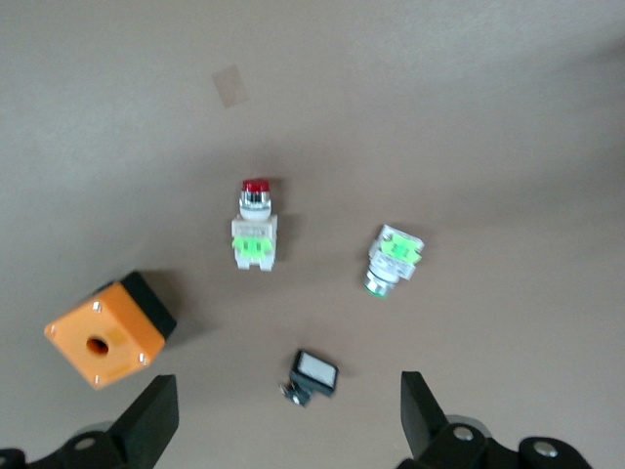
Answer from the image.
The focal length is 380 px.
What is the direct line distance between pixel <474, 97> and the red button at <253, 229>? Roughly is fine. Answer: 0.22 m
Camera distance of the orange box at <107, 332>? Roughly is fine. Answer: 0.34 m
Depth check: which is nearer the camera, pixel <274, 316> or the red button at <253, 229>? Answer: The red button at <253, 229>
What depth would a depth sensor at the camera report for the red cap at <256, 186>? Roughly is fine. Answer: 0.33 m
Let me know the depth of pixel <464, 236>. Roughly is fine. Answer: 0.35 m
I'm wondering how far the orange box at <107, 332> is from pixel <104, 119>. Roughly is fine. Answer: 0.19 m
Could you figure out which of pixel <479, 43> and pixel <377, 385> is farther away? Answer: Pixel <377, 385>
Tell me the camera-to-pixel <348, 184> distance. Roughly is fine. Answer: 0.34 m
